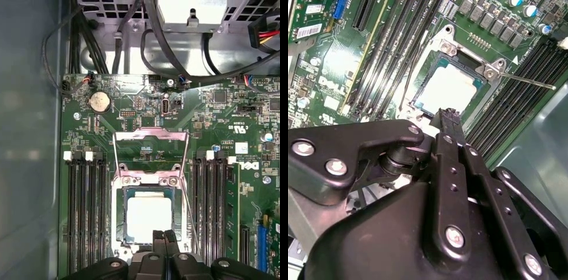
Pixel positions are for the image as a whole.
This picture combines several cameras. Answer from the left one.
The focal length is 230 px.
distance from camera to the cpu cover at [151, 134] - 23.2 cm.
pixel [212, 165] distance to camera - 22.6 cm.
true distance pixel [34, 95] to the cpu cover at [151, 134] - 11.0 cm.
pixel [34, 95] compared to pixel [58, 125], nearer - Pixel [34, 95].
